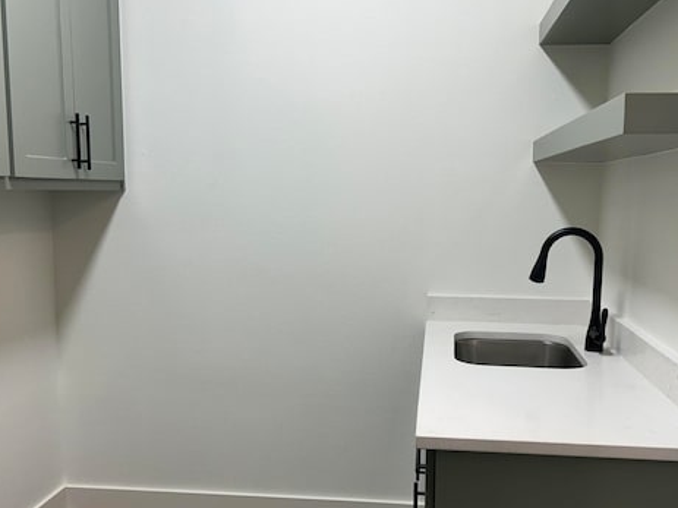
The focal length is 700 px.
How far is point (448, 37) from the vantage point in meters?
2.51

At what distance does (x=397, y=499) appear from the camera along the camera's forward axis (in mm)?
2660

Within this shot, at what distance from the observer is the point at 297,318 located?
8.75 ft

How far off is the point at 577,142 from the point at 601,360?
743 millimetres

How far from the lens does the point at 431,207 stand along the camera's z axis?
2.57 metres

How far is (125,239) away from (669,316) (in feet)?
6.37

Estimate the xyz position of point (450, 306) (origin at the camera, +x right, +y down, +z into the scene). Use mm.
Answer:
(413, 196, 2574)

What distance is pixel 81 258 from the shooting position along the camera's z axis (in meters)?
2.76

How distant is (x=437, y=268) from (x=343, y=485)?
3.03 feet

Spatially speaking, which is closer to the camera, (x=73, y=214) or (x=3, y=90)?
(x=3, y=90)

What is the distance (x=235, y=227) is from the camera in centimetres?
266

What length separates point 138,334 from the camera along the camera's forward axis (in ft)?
9.06

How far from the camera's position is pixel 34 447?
2646mm

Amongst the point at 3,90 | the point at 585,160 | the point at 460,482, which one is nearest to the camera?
the point at 460,482

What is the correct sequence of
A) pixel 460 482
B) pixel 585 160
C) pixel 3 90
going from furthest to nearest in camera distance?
pixel 585 160 > pixel 3 90 > pixel 460 482

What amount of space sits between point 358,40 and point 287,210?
661mm

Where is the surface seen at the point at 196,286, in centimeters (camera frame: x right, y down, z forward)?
(-54, 13, 271)

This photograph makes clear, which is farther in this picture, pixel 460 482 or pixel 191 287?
pixel 191 287

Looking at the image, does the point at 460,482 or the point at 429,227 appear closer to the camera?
the point at 460,482

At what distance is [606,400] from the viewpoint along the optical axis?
1653mm

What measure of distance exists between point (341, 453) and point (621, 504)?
144cm

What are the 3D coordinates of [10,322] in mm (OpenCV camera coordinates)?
(-1155, 244, 2502)

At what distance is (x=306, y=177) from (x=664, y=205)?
125 centimetres
